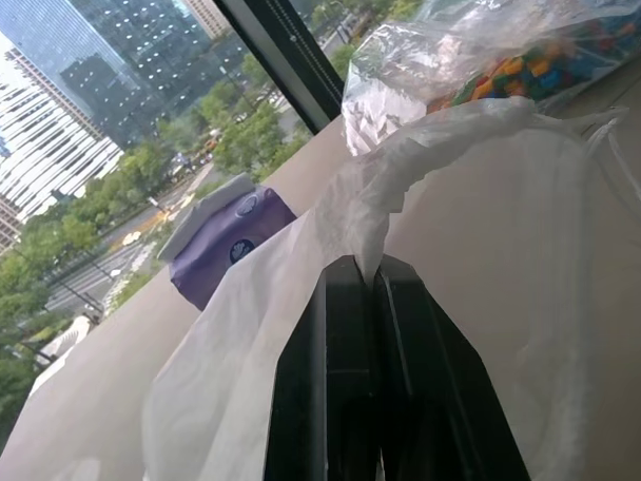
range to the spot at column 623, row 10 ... 10.5 in.
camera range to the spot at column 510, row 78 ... 11.0 in.
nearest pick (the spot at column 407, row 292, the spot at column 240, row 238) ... The spot at column 407, row 292.
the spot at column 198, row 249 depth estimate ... 13.3 in.
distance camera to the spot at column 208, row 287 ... 13.1 in.
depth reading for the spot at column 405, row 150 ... 3.7 in.
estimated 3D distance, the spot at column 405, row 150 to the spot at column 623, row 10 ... 11.0 in.
